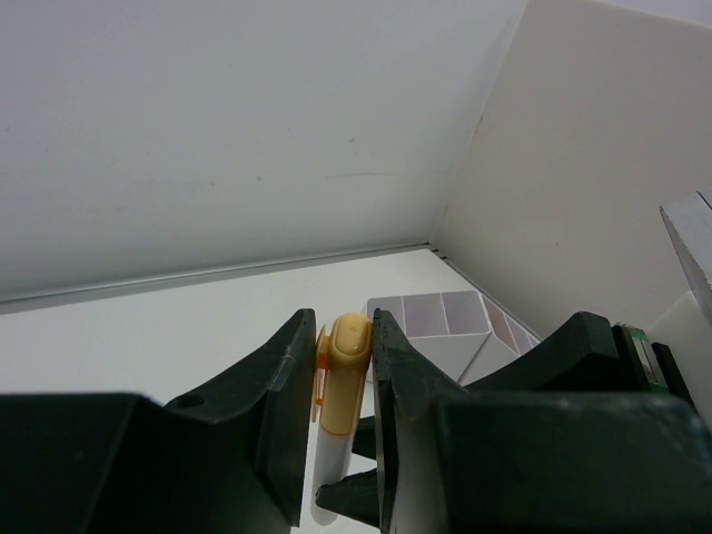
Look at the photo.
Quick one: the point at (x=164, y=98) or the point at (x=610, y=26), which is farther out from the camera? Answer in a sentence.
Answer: My answer is the point at (x=610, y=26).
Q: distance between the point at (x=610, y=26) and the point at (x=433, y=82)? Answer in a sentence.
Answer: I'd say 29.7 cm.
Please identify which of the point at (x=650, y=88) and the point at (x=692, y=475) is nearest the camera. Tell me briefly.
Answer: Going with the point at (x=692, y=475).
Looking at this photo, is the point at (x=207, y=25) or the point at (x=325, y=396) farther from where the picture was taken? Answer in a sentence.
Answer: The more distant is the point at (x=207, y=25).
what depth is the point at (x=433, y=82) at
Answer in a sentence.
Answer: That's 78.8 cm.
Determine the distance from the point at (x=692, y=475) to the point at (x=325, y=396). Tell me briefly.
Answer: roughly 11.5 cm
